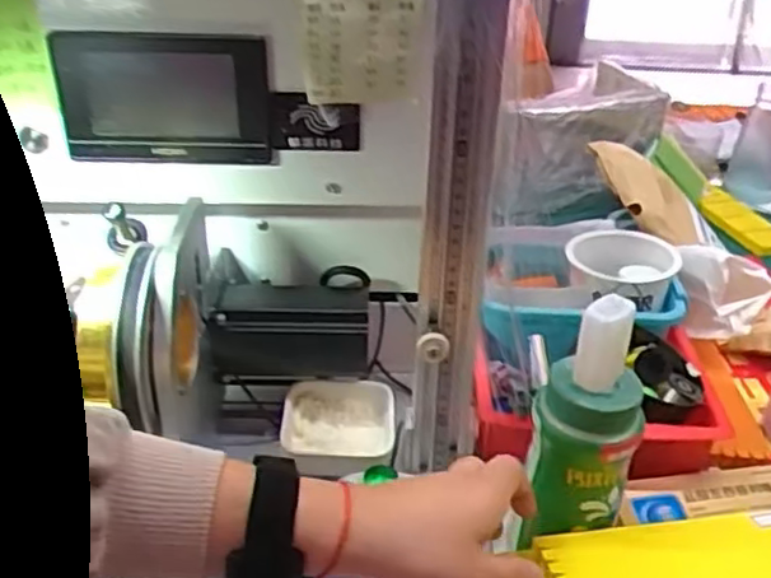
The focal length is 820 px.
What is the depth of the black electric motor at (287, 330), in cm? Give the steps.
Opposite edges: (206, 326), (367, 331)
Actual span ≈ 12.1 cm
Span in the image = sqrt((367 - 206)^2 + (331 - 326)^2) = 161 px
Depth = focal length * actual span / span in the image = 820 * 12.1 / 161 = 61.6 cm
